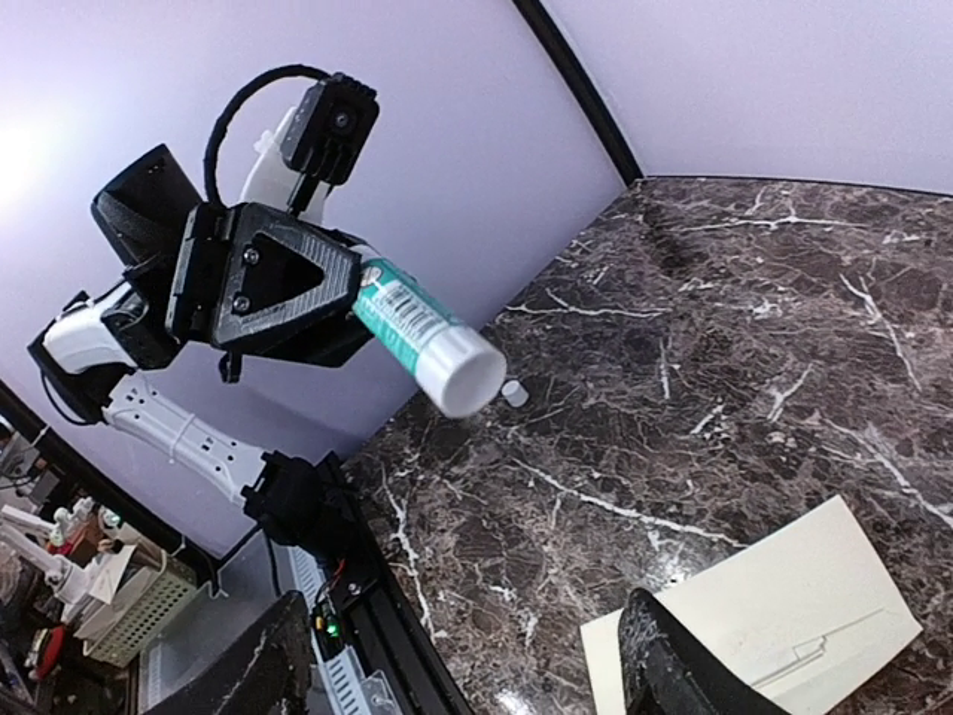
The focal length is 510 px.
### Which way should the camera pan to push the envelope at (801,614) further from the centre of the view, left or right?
left

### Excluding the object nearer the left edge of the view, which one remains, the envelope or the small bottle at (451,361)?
the envelope

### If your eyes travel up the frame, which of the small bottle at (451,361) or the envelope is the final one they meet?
the small bottle

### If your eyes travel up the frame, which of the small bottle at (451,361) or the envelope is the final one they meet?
the small bottle

